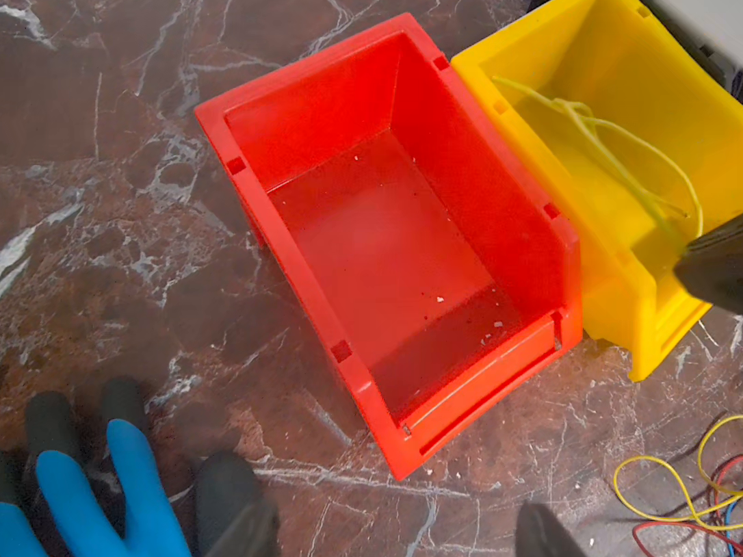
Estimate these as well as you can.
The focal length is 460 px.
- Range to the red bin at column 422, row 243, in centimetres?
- Somewhere near 28.2 centimetres.
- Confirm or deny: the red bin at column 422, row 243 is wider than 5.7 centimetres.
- yes
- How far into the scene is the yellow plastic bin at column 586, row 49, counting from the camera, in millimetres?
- The yellow plastic bin at column 586, row 49 sits about 293 millimetres away.
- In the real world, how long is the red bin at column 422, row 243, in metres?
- I'd put the red bin at column 422, row 243 at 0.182 metres.
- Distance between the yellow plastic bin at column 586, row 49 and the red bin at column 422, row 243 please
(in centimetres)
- Close to 15.7 centimetres.
